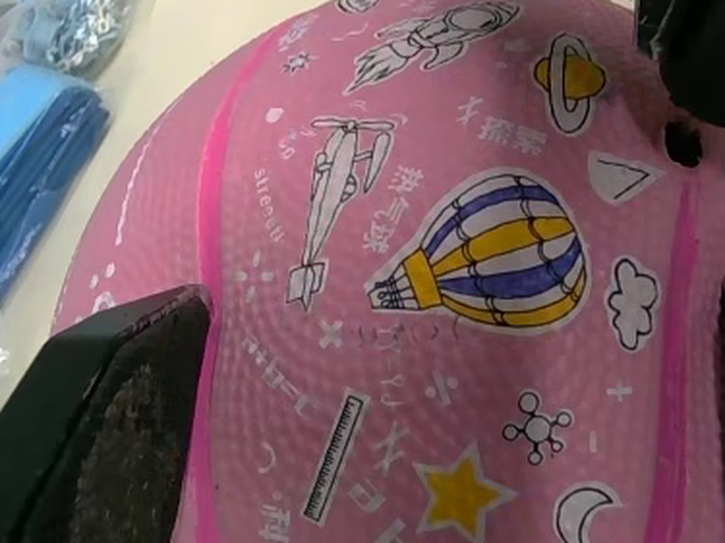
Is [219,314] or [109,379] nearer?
[109,379]

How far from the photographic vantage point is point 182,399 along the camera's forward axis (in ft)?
0.308

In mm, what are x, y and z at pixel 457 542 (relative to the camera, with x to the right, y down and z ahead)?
(11, 31, 89)

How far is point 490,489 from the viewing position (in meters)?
0.088

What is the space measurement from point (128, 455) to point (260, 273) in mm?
33

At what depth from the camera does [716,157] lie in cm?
10.1

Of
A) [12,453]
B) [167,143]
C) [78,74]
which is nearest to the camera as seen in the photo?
[12,453]

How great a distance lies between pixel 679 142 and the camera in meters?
0.099

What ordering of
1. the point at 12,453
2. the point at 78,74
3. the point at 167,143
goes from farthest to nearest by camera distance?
the point at 78,74
the point at 167,143
the point at 12,453

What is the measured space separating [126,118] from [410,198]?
426mm

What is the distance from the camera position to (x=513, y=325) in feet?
0.295

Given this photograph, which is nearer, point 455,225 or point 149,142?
point 455,225

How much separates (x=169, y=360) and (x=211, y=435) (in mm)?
15

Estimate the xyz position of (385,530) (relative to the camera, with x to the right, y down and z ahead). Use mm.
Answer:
(3, 30, 90)

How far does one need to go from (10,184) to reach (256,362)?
15.73 inches

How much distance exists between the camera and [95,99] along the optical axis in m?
0.478

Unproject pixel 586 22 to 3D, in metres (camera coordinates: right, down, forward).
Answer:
(0.033, -0.037, 0.110)

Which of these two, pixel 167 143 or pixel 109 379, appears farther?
pixel 167 143

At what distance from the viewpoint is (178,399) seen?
0.303 feet

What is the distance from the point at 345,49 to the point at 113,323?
59 millimetres

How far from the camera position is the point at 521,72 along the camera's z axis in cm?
10.3

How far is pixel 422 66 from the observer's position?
108 millimetres
